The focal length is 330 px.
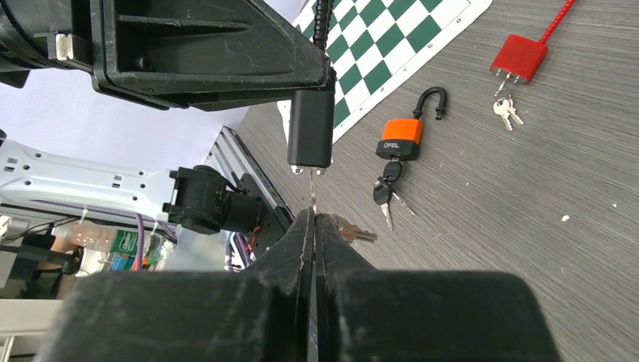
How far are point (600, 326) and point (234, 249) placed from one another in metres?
0.497

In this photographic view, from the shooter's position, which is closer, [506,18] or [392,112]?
[506,18]

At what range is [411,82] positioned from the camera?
0.383 meters

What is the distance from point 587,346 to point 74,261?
1.408m

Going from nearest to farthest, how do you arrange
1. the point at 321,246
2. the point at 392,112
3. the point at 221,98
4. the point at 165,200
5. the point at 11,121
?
1. the point at 321,246
2. the point at 221,98
3. the point at 392,112
4. the point at 165,200
5. the point at 11,121

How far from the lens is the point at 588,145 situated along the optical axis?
0.241 metres

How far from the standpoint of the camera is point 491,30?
1.065 ft

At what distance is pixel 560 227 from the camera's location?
24.0cm

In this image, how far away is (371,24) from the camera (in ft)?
1.522

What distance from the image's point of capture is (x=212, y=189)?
46.0 centimetres

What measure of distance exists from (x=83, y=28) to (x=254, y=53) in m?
0.064

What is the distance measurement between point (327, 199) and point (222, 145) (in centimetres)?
39.8

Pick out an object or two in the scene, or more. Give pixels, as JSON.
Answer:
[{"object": "key", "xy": [313, 191]}, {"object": "black cable lock", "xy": [310, 139]}]

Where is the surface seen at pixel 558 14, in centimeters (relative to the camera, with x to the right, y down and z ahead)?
(20.2, -14.2, 27.4)

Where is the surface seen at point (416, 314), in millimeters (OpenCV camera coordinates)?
(9, 13, 32)

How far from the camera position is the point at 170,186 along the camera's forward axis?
434mm

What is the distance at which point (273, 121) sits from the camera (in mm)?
604

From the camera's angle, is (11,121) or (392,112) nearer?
(392,112)
